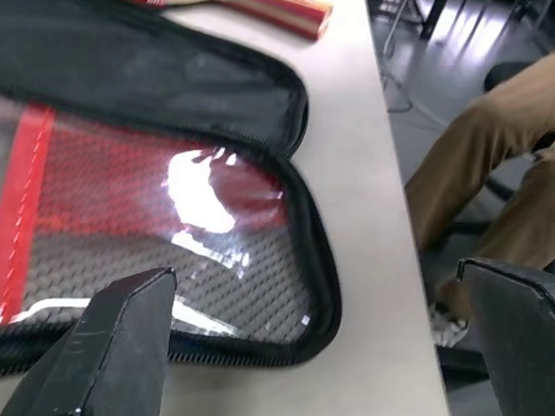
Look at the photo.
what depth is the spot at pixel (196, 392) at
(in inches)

approximately 5.6 in

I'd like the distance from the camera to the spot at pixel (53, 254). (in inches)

approximately 5.8 in

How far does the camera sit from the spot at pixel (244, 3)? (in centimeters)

approximately 36.7 cm

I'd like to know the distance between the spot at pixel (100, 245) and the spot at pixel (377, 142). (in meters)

approximately 0.176 m

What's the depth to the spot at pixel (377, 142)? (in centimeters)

approximately 28.0 cm

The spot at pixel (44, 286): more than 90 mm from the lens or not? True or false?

true

